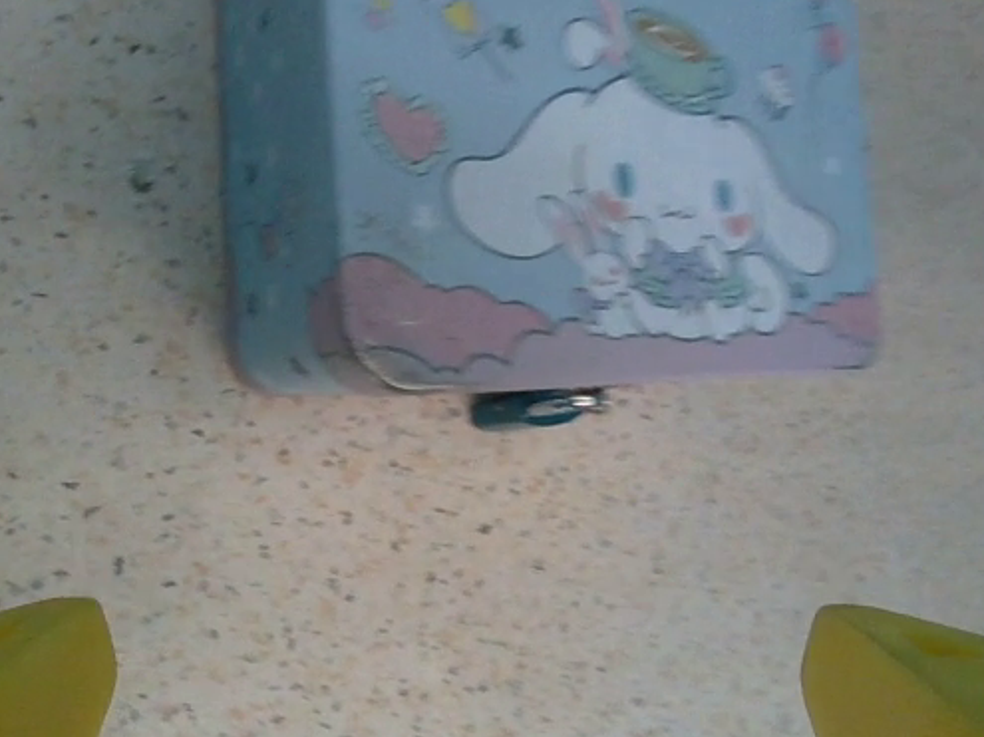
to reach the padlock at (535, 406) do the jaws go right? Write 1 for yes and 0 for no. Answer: 1
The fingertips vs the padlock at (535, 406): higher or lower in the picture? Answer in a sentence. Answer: In the picture, the fingertips appear lower than the padlock at (535, 406).
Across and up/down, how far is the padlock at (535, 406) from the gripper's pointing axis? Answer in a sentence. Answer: You'd move 21 mm to the right and 35 mm down.
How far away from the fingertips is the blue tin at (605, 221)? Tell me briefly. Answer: Approximately 106 mm.
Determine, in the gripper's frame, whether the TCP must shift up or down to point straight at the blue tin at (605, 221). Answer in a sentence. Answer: Move the gripper up.
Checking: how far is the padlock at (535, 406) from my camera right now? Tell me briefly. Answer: Roughly 212 mm from the viewpoint.
